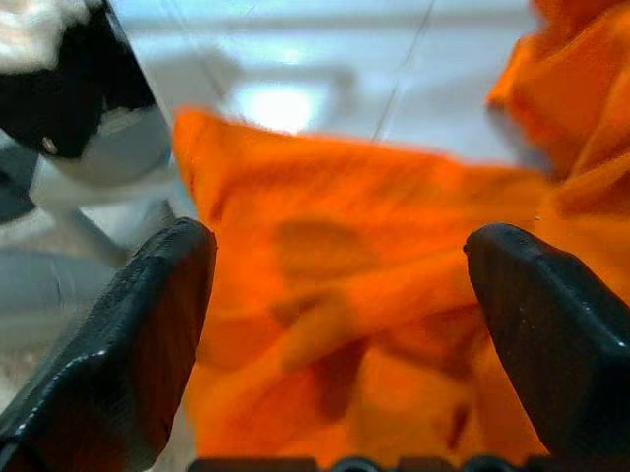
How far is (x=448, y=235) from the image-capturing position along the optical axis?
14.7 centimetres

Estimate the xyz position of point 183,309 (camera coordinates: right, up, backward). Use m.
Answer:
(-0.025, -0.015, -0.078)

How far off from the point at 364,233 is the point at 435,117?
81 millimetres

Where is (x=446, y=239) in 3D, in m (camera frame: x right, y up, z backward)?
(0.048, -0.003, -0.147)

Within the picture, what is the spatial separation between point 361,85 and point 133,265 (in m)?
0.16

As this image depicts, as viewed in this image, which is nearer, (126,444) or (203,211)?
(126,444)

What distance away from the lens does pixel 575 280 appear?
0.07 meters

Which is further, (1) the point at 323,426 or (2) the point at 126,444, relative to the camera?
(1) the point at 323,426

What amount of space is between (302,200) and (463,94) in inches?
4.14

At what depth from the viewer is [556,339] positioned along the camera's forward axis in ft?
0.22

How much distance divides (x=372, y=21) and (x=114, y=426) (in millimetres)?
227

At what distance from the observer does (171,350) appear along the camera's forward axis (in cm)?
7.2

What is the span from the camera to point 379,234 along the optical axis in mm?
146

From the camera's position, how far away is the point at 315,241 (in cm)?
14.4

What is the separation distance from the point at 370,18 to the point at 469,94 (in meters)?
0.07

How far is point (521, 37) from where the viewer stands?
0.21m

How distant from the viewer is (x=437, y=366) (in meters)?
0.12

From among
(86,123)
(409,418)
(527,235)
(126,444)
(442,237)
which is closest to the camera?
(126,444)

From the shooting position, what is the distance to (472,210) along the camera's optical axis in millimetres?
151

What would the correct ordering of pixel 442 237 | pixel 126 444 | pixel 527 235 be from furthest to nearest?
pixel 442 237 → pixel 527 235 → pixel 126 444

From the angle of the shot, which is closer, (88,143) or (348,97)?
(348,97)

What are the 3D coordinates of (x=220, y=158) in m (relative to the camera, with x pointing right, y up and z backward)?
(-0.035, 0.027, -0.154)

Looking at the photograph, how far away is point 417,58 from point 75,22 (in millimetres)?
434
